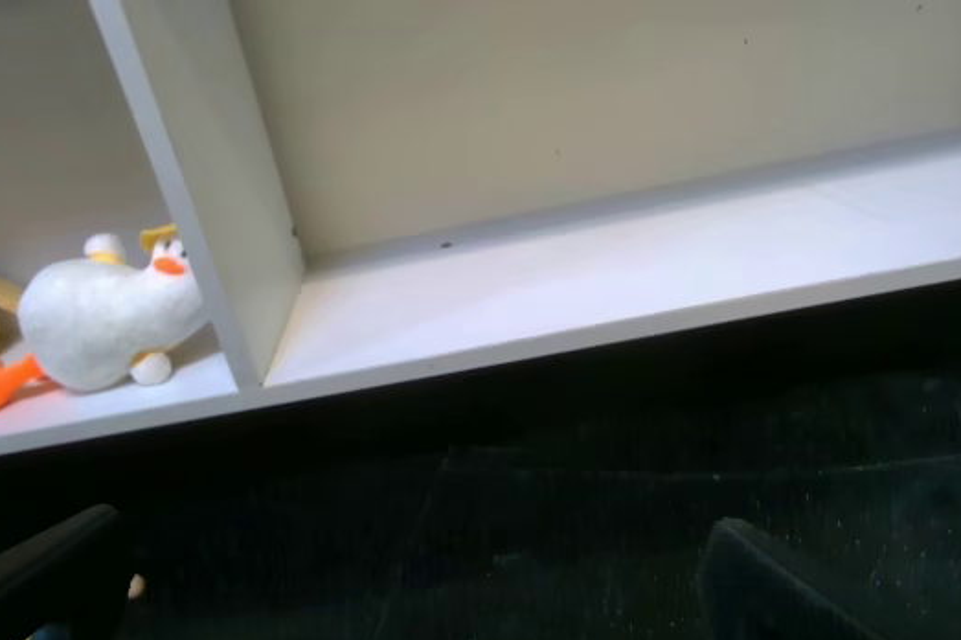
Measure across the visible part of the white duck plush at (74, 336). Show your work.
True size ≈ 7.5 cm
Edges: (61, 262), (85, 391)
Size in pixels = √((85 - 61)² + (391 - 262)²) = 131 px
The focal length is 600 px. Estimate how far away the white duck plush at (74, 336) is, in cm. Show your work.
Distance = focal length × true size / size in pixels = 600 × 7.5 / 131 = 34.4 cm
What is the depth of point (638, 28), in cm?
42.4
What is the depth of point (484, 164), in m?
0.460
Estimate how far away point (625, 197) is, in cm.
46.4
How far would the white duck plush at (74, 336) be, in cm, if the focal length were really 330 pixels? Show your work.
Distance = focal length × true size / size in pixels = 330 × 7.5 / 131 = 18.9 cm
